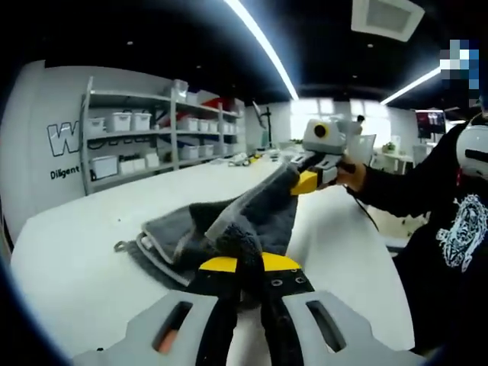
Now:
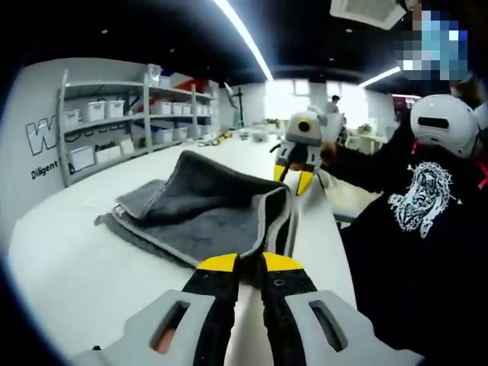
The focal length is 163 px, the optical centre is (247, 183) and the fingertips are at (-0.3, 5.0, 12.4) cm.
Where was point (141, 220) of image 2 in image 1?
[172, 259]
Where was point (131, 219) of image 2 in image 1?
[161, 256]
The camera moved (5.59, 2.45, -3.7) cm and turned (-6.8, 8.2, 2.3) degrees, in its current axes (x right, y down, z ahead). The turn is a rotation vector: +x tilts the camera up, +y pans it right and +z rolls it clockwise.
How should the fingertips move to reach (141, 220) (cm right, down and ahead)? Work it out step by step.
Match in image 1: (172, 259)
Lens distortion: too large to triangulate
Estimated depth: about 20.8 cm
Right of the camera: about -16.3 cm
Down from the camera: about 5.8 cm
Offset = (right, down, depth) - fingertips = (-16.3, 5.8, 20.8) - (-0.3, 5.0, 12.4) = (-16.0, 0.8, 8.4) cm
Between the fingers? no
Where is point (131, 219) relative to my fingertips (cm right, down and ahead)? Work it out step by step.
Match in image 1: (161, 256)
Lens distortion: too large to triangulate
Estimated depth: about 21.9 cm
Right of the camera: about -19.5 cm
Down from the camera: about 6.1 cm
Offset = (right, down, depth) - fingertips = (-19.5, 6.1, 21.9) - (-0.3, 5.0, 12.4) = (-19.2, 1.1, 9.5) cm
Between the fingers? no
